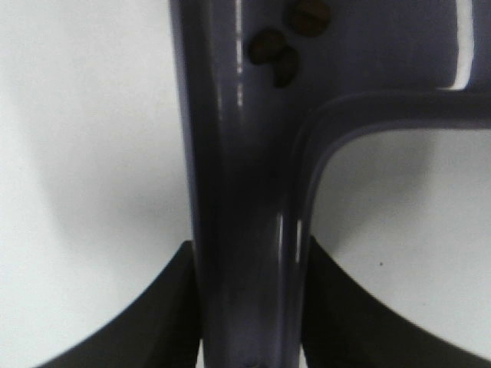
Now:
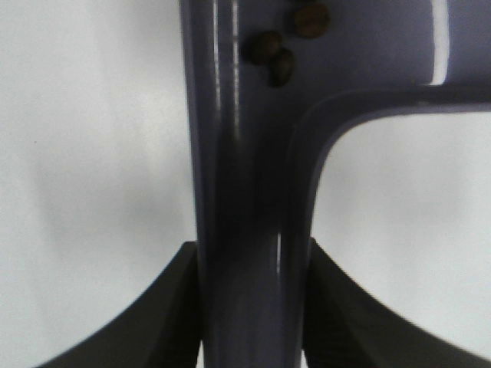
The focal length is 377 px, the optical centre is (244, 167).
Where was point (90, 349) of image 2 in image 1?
on the gripper
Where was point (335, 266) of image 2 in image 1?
on the gripper
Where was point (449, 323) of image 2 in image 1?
out of view
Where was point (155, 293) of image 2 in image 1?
on the gripper
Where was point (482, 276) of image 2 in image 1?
out of view
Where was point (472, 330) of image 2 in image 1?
out of view
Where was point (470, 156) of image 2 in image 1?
out of view
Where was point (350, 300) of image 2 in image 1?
on the gripper
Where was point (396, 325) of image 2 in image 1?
on the gripper
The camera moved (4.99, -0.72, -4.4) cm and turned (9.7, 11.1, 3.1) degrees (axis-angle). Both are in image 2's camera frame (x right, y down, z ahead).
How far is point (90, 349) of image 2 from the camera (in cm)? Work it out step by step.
Match in image 1: it moves with the camera, so can't triangulate
Depth by eye ≈ 6.5 cm
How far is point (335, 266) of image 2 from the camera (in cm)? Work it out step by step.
Match in image 1: it moves with the camera, so can't triangulate
Depth by eye ≈ 9.7 cm
